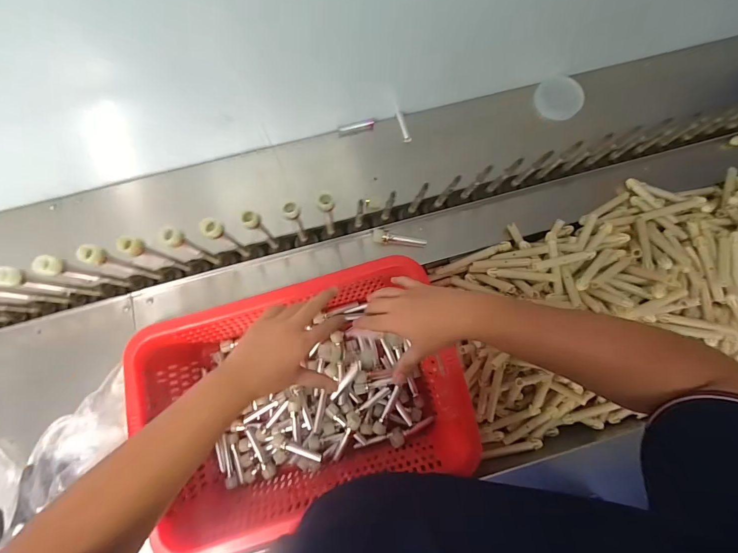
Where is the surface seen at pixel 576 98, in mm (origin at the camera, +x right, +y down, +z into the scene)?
(399, -343, 686)

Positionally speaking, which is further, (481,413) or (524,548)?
(481,413)

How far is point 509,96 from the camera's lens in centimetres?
71.6

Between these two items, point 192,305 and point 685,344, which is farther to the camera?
point 192,305

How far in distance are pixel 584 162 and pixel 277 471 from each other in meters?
0.815

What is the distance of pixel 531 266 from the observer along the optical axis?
2.044 feet

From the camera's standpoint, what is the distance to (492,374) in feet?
2.089

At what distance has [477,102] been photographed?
28.31 inches

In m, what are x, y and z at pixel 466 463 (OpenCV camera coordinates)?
(0.148, 0.282, 0.562)

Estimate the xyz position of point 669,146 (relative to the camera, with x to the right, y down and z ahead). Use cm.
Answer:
(57.6, -25.0, 69.1)

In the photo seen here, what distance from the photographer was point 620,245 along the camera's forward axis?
627 millimetres

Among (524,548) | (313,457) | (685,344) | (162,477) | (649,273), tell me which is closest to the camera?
(162,477)

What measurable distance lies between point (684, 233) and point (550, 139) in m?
0.288

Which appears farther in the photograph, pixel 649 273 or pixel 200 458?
pixel 649 273

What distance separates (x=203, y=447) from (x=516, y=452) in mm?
538

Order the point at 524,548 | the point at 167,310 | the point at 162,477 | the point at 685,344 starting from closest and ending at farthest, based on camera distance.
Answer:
the point at 162,477, the point at 685,344, the point at 524,548, the point at 167,310

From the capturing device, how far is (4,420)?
0.669 metres

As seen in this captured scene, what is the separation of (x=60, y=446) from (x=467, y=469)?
61.8 cm

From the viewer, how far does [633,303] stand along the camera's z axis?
577 mm

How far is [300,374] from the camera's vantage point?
16.93 inches

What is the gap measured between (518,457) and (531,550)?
25.3cm

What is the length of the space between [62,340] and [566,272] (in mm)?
975

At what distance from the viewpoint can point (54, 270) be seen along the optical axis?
454 millimetres
